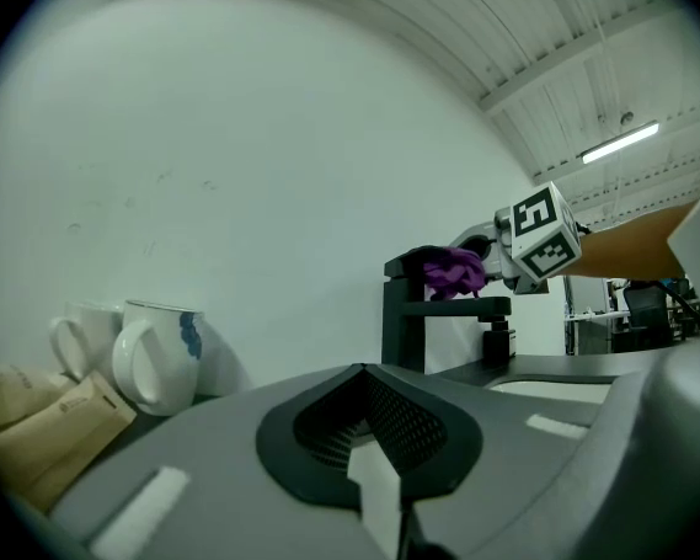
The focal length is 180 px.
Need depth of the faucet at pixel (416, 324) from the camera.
214 mm
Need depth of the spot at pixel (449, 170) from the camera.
462 mm
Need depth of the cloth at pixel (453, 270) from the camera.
208 mm
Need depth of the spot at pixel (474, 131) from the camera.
720 mm
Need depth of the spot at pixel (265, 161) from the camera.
235 mm
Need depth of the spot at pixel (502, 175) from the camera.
772 mm
